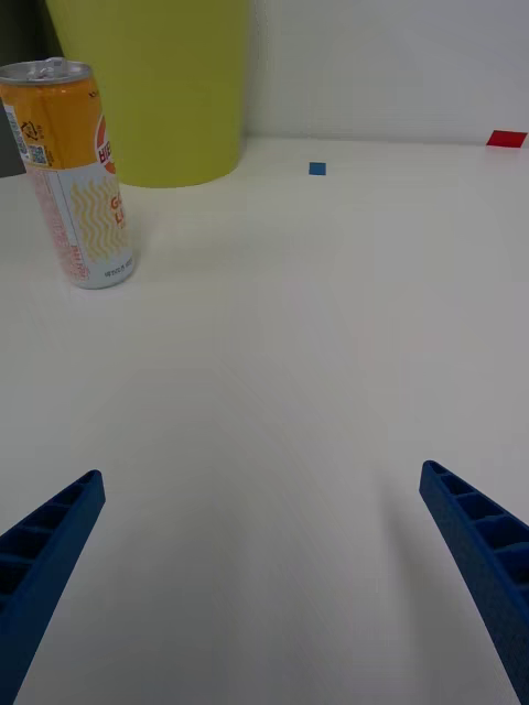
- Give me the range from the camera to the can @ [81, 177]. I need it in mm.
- 258 mm
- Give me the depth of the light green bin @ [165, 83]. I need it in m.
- 0.379 m
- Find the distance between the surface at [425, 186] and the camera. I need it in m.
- 0.466 m
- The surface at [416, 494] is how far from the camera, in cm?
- 20.2 cm
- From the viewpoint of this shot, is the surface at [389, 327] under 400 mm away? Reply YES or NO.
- YES
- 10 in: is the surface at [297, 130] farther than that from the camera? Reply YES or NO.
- YES
